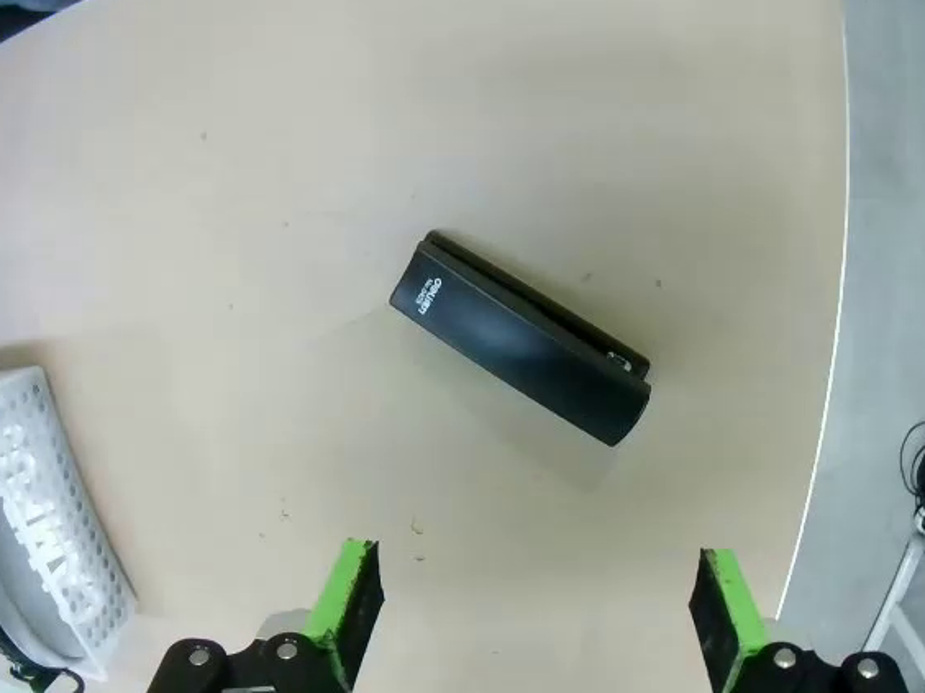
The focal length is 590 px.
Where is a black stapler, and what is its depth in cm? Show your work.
Position in the image: (565, 364)
Opposite edges: (407, 267), (642, 410)
Size in pixels = sqrt((642 - 407)^2 + (410 - 267)^2) = 275 px
True size ≈ 11.0 cm
Distance = focal length * true size / size in pixels = 590 * 11.0 / 275 = 23.6 cm
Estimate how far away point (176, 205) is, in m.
0.26
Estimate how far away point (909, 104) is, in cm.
81.5
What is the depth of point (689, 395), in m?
0.28
